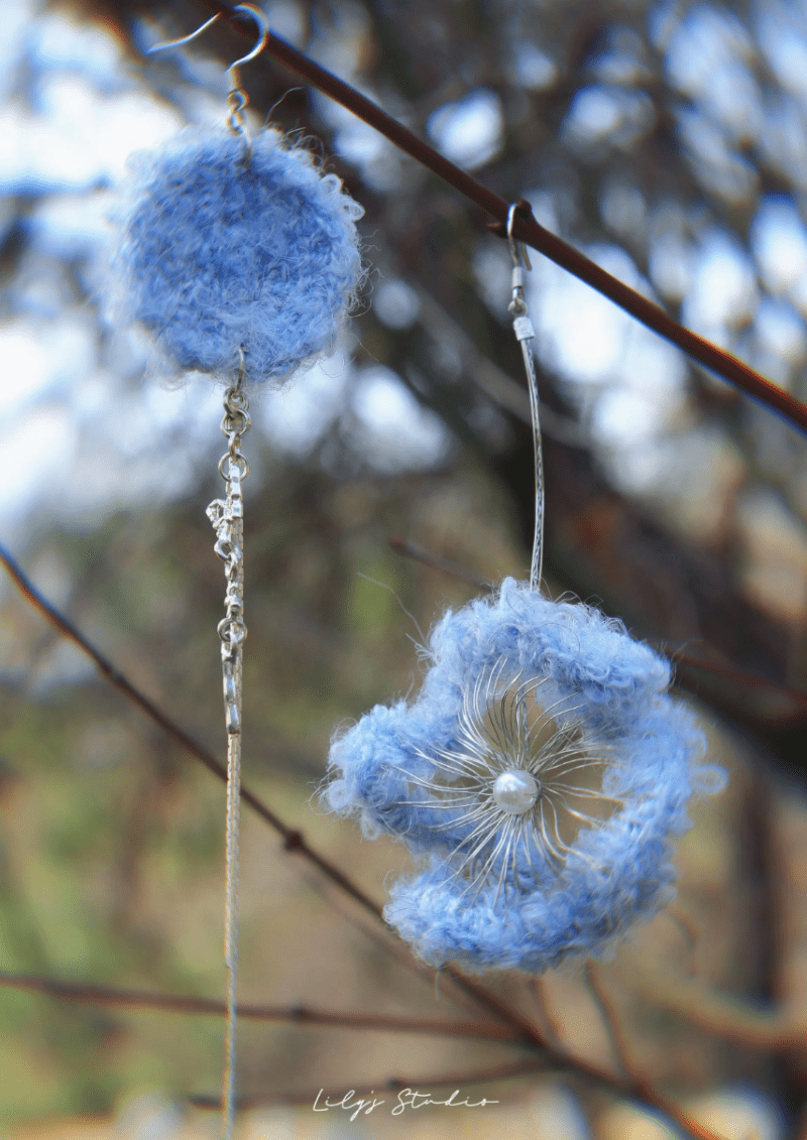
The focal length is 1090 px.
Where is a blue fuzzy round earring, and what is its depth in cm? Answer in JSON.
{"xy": [236, 324], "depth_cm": 17.4}
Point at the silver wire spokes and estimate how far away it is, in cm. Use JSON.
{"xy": [524, 763], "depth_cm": 16.6}
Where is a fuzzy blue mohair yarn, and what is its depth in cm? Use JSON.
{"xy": [557, 771], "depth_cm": 17.1}
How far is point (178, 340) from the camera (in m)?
0.172
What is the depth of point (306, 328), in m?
0.175
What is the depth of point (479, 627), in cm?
16.1
